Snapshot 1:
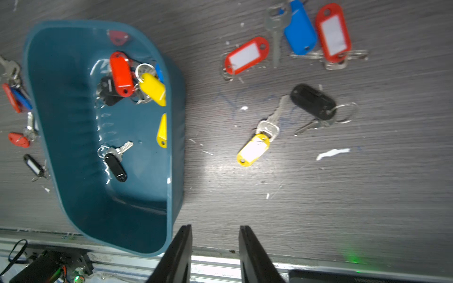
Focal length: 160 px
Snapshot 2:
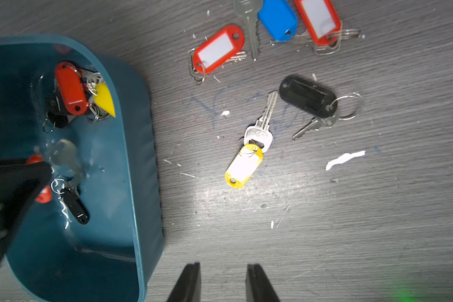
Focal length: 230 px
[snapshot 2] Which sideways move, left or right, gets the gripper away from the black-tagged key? left
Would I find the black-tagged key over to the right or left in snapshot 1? right
